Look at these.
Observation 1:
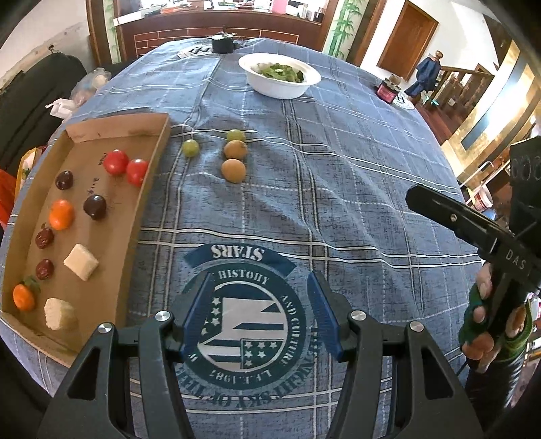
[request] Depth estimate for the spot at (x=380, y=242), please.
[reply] Around 22.8 cm.
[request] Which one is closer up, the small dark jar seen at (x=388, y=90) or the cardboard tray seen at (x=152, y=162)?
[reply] The cardboard tray.
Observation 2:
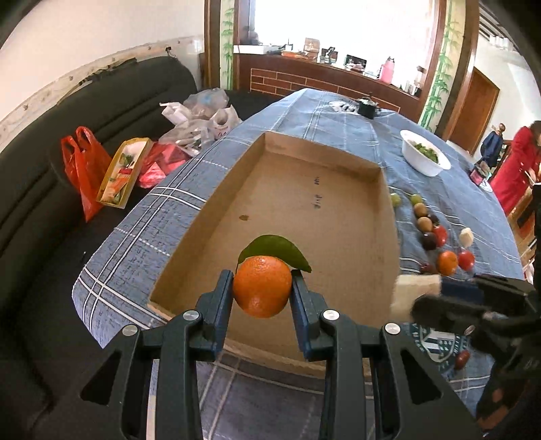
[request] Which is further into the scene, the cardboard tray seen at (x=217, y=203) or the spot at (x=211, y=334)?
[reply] The cardboard tray seen at (x=217, y=203).
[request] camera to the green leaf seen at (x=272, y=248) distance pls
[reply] Around 11.6 cm.
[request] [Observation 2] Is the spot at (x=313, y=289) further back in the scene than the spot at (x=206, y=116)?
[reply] Nope.
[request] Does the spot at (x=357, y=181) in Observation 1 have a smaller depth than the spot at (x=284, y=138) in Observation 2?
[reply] Yep.
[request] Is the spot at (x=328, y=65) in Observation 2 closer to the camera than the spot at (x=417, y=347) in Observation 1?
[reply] Nope.
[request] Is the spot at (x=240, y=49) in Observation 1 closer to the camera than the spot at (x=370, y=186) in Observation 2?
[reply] Nope.
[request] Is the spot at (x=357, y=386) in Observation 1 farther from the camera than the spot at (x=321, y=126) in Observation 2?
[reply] Nope.
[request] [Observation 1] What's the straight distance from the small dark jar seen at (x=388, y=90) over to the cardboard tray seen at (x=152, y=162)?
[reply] Around 60.4 cm.
